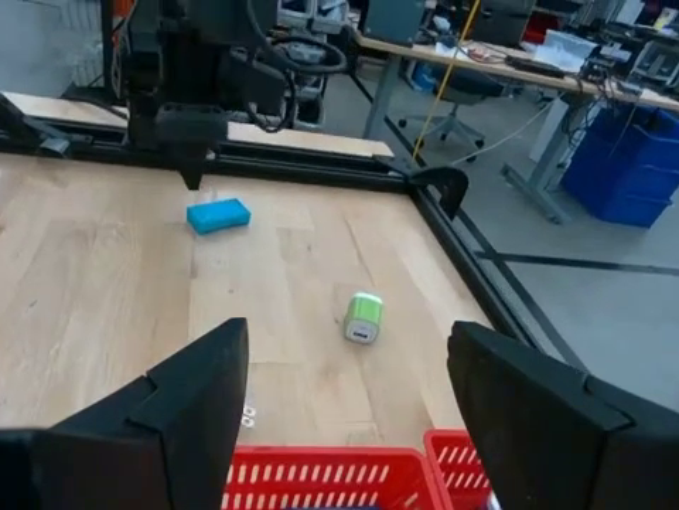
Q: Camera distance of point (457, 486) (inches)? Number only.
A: 12.0
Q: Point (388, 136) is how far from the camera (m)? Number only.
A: 3.069
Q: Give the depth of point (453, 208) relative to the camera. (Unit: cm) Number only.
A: 67.8
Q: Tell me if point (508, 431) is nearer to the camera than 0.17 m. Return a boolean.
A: True
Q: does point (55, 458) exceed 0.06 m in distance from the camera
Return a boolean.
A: False
